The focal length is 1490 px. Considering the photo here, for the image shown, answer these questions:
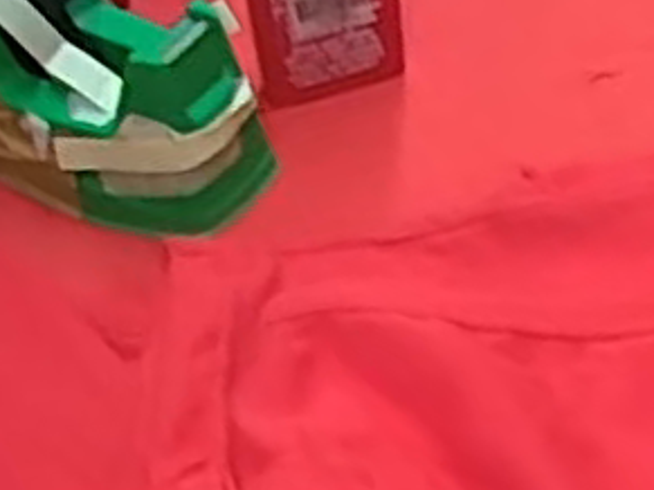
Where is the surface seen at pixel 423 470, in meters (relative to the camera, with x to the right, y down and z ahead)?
(0.027, 0.063, 0.411)

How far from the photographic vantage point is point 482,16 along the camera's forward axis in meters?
0.621

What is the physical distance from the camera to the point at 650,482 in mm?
411

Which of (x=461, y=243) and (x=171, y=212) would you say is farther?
(x=171, y=212)

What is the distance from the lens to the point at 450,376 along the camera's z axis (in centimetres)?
42.9

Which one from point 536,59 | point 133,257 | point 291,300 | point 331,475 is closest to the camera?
point 331,475

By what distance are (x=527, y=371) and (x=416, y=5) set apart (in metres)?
0.243

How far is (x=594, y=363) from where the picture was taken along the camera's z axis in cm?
43.8

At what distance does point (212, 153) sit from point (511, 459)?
0.168 m

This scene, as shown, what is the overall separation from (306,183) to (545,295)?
0.118 metres

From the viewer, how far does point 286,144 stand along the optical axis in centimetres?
56.5

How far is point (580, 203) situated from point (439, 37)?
0.149 metres

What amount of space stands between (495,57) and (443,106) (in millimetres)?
39

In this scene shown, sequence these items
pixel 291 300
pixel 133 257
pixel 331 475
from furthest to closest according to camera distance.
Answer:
pixel 133 257, pixel 291 300, pixel 331 475

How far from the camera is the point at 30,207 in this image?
564mm

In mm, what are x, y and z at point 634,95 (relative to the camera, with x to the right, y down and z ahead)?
(118, -58, 571)

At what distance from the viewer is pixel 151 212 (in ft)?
1.782

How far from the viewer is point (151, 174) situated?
528mm

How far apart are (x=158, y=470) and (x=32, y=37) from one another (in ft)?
0.576

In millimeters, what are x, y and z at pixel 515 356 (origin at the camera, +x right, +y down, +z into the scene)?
(56, 33, 437)

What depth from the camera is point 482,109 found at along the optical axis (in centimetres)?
56.9

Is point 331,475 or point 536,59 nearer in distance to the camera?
point 331,475

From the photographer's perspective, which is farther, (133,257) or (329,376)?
(133,257)
